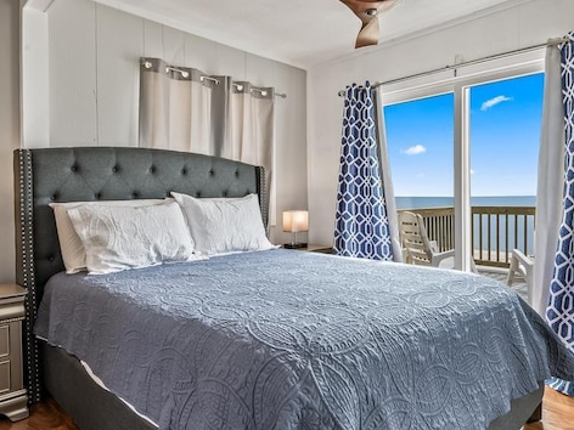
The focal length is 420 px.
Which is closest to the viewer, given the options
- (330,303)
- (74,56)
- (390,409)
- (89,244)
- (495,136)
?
(390,409)

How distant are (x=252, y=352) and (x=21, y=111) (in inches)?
94.1

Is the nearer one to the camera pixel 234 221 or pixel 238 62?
pixel 234 221

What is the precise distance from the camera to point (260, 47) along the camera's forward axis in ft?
13.0

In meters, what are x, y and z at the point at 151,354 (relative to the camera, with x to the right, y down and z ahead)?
(-0.47, 0.48, 1.45)

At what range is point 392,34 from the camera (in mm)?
3726

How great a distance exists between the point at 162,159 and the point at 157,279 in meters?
1.35

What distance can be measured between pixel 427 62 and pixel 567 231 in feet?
5.71

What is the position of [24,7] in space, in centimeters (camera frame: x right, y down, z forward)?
(-165, -130, 251)

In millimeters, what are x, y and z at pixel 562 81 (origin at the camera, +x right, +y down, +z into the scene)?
(1827, -890, 2904)

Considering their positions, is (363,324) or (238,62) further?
(238,62)

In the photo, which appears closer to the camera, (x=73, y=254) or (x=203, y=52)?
(x=73, y=254)

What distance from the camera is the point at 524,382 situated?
185cm

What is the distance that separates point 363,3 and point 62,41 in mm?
2014

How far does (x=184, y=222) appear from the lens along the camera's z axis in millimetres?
2855

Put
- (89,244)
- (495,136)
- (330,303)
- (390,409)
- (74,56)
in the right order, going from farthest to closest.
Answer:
(495,136), (74,56), (89,244), (330,303), (390,409)

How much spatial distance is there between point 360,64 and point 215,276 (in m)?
2.89

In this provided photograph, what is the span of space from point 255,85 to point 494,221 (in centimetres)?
245

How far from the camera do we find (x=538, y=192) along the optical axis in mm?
3049

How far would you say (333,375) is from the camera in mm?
1101

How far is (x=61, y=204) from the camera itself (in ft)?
8.23

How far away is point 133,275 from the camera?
7.21 feet

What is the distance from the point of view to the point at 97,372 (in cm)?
173
